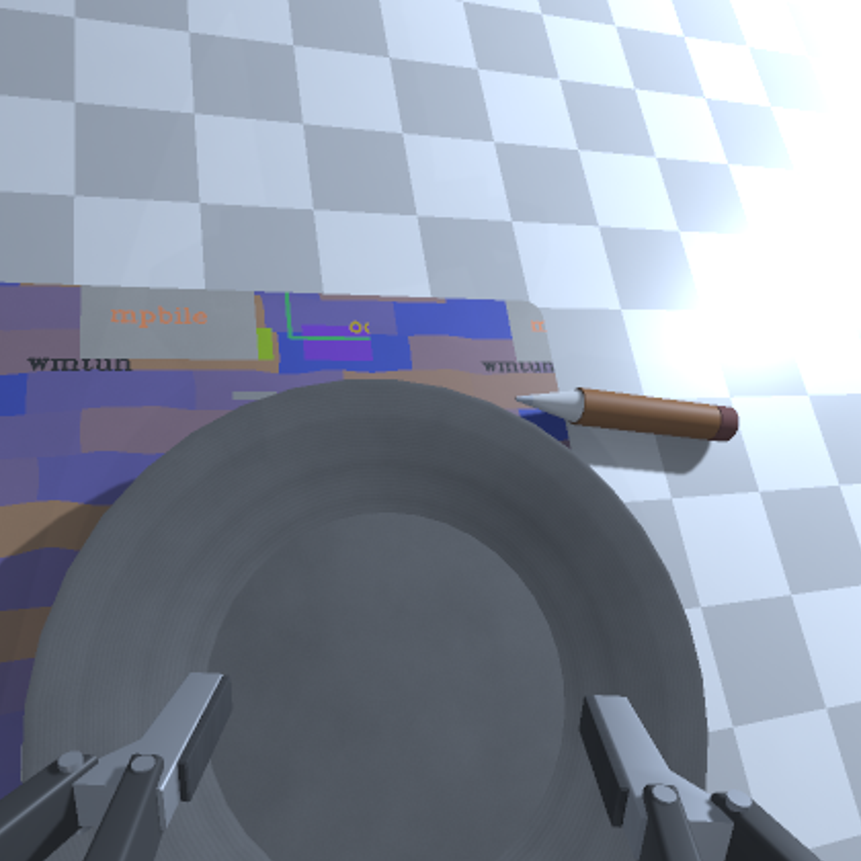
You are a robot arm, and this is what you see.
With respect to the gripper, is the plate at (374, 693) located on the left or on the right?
My answer: left.

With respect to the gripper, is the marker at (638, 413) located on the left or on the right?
My answer: right.

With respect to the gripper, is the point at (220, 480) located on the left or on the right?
My answer: left.

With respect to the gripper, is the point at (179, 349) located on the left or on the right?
My answer: left.

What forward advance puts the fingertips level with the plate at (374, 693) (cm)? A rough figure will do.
6 cm forward.

